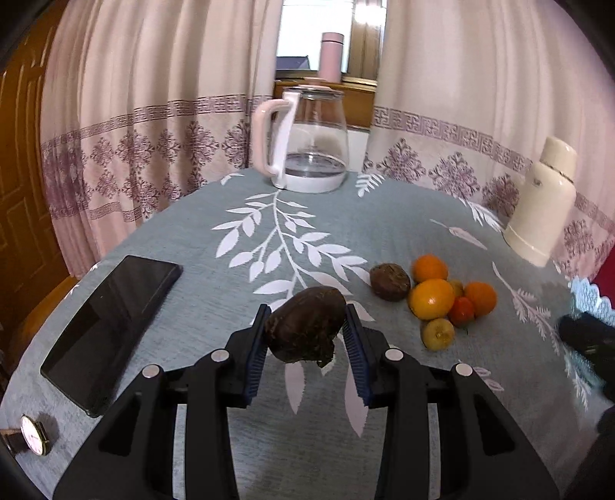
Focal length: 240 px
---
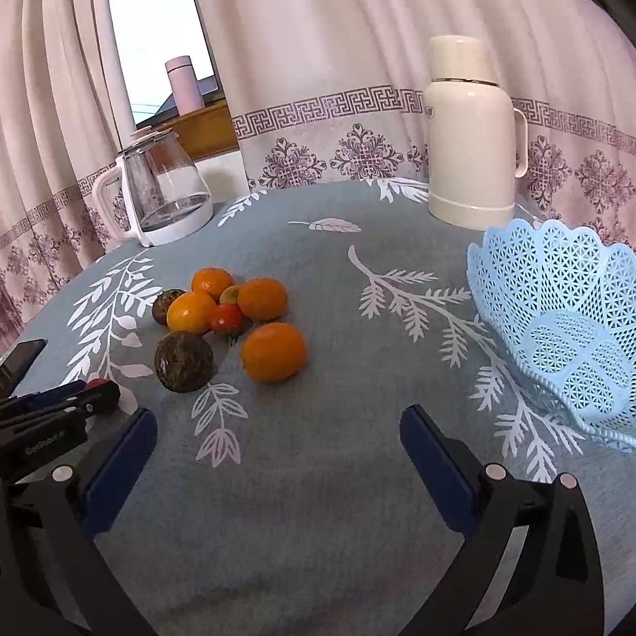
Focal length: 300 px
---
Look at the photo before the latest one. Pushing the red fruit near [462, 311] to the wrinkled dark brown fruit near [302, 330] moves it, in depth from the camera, closer
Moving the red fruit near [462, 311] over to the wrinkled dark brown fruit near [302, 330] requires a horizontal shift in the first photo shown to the left.
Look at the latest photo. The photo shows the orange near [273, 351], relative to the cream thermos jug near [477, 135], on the left.
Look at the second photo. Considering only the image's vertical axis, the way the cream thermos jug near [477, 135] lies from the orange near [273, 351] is up.
